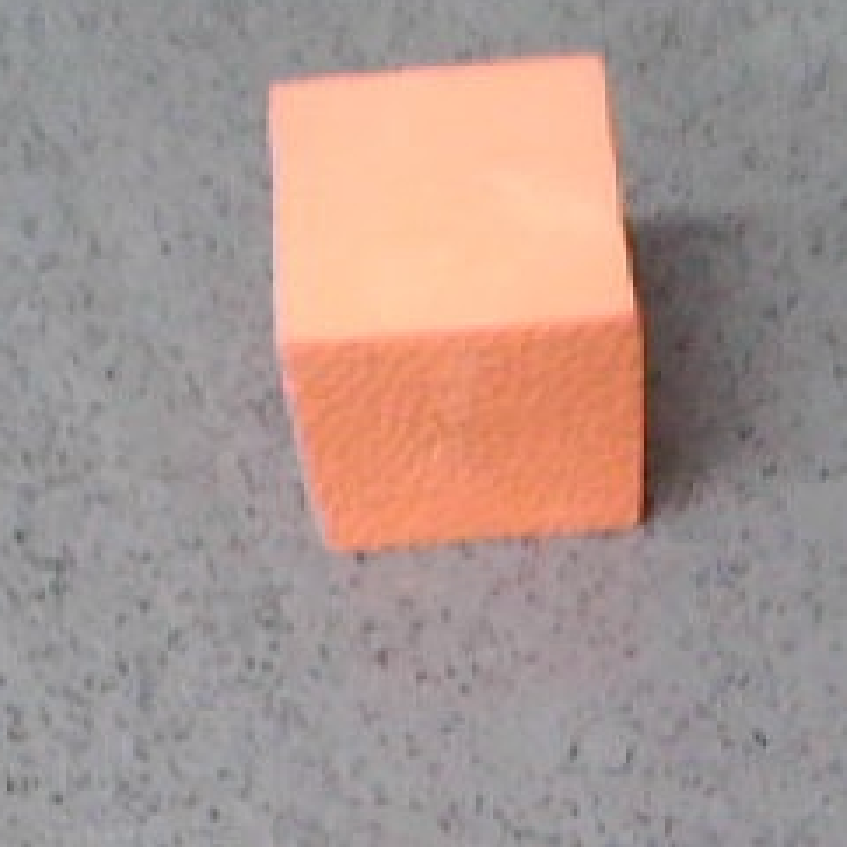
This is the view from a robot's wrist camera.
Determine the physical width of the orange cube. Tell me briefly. 56 millimetres
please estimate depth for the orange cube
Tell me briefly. About 272 millimetres.
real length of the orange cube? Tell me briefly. 84 millimetres, roughly.
